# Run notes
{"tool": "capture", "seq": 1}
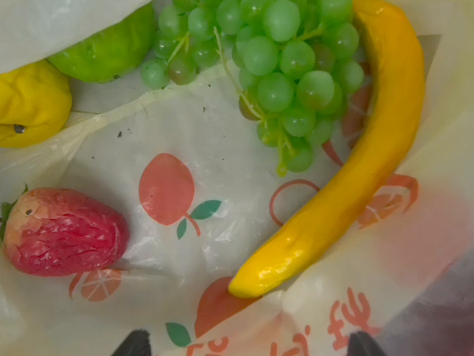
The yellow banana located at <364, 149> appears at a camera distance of 18.1 cm.
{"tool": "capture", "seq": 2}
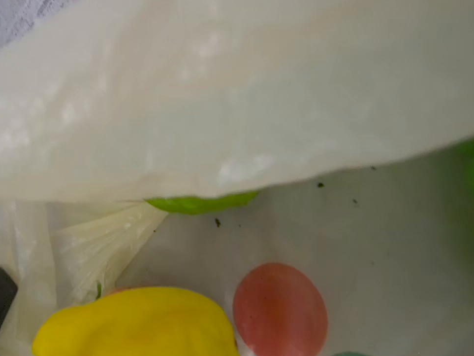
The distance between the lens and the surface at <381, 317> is 15.3 cm.
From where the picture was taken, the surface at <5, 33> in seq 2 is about 20.5 cm away.
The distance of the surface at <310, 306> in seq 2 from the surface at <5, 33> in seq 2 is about 24.3 cm.
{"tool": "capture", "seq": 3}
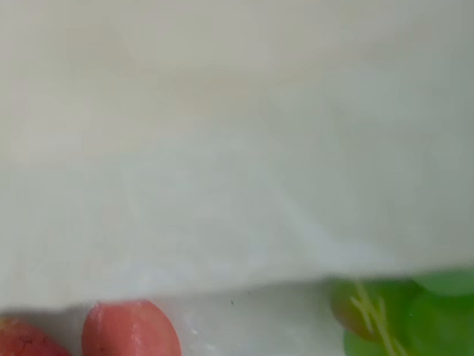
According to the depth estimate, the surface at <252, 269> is 15.6 cm from the camera.
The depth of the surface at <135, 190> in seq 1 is 23.1 cm.
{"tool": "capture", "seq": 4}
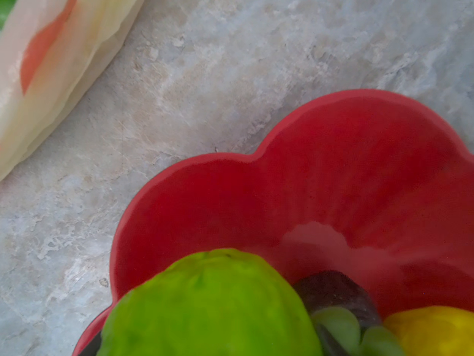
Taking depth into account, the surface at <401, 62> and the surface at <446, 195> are 7.7 cm apart.
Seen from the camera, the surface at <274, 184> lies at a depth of 13.0 cm.
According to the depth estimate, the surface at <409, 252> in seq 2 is 15.6 cm from the camera.
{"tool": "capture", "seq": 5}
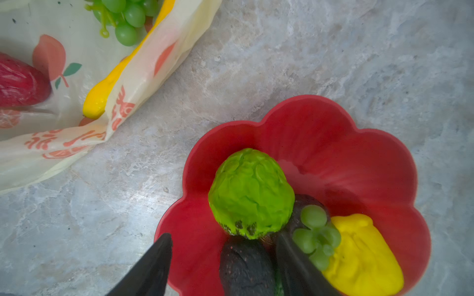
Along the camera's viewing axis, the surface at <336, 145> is 16.4 cm out.
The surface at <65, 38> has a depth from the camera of 17.3 cm.
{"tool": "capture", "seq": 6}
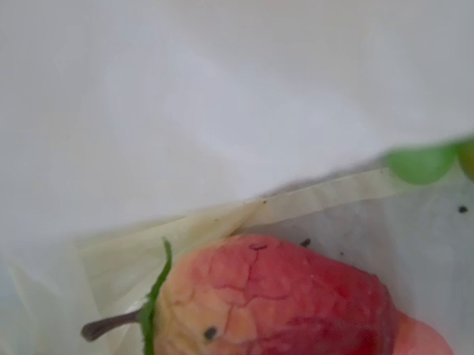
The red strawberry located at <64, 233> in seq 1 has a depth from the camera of 20.1 cm.
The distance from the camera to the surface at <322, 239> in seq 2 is 16.0 cm.
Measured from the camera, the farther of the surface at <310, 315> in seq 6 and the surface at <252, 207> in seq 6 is the surface at <252, 207> in seq 6.
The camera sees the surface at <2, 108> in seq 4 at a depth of 8.5 cm.
